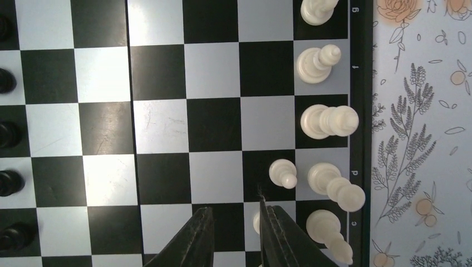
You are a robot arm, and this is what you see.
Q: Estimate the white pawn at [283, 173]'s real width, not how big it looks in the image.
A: 0.016 meters
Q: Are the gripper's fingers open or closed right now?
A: The gripper is at least partly open, with a gap visible between its two dark fingers.
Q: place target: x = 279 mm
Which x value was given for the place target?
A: 279 mm
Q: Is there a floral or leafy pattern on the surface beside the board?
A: Yes, the surface to the right of the board is decorated with leaves and flowers.
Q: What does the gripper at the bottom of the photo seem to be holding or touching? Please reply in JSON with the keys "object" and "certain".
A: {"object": "possibly a white chess piece between the fingers", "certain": false}
